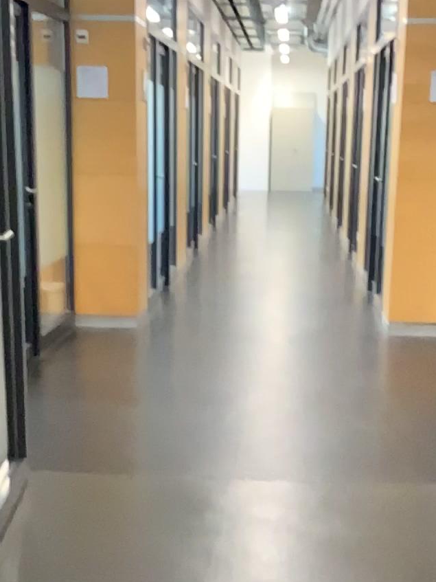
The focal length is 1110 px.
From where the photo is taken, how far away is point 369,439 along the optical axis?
16.1ft

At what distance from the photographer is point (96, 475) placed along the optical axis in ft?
14.5

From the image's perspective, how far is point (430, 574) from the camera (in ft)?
11.5

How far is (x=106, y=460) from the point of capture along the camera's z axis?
15.1 ft
